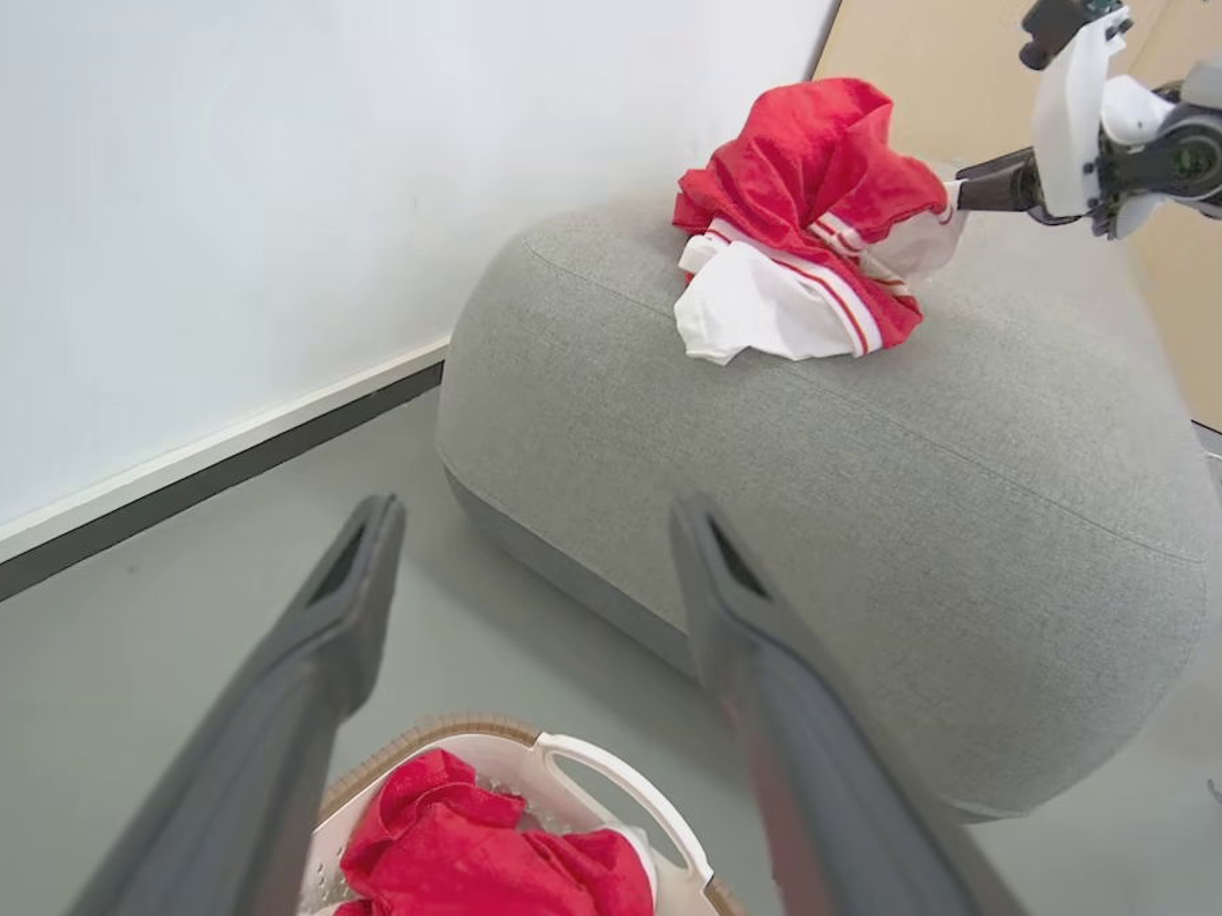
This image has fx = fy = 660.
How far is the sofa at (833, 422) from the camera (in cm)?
41.9
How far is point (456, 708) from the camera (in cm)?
54.4
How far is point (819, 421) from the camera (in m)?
0.412
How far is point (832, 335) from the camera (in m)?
0.409
